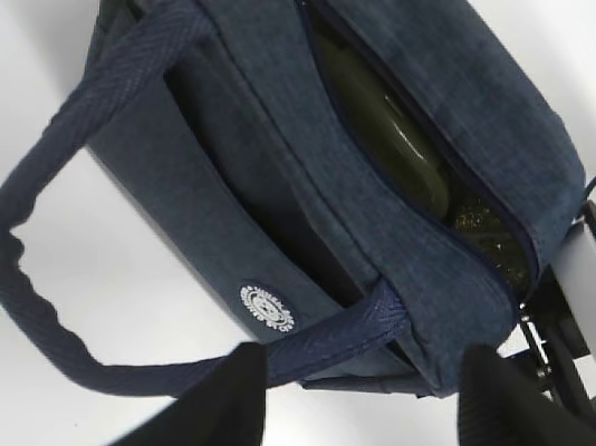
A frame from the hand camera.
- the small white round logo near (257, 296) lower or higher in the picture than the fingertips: higher
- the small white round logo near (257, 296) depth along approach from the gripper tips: 6.4 inches
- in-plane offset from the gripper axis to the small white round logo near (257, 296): 2.2 inches to the left / 2.2 inches down
